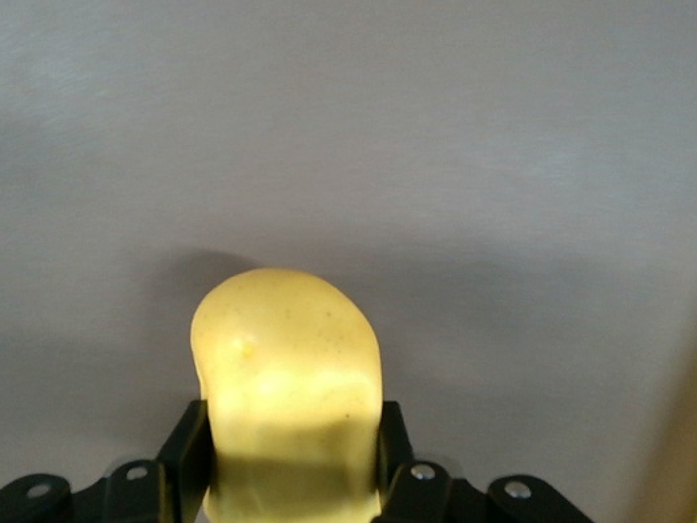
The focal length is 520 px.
Q: If you measured from the camera, would the spot at (x=402, y=15) or the spot at (x=365, y=405) be closer?
A: The spot at (x=365, y=405).
Q: Depth reading at the potato at (x=286, y=390) in millimeters? A rough figure will do.
A: 130 millimeters.
Q: how far the potato at (x=286, y=390) from the spot at (x=146, y=302)
I need it in millimeters. A rough figure will do.
A: 73 millimeters.
Q: depth from camera for the spot at (x=272, y=253)
I need it in millimeters. A rough figure will do.
A: 179 millimeters.
Q: What's the depth to the spot at (x=411, y=79) in millimeters? A rough figure will do.
A: 178 millimeters.
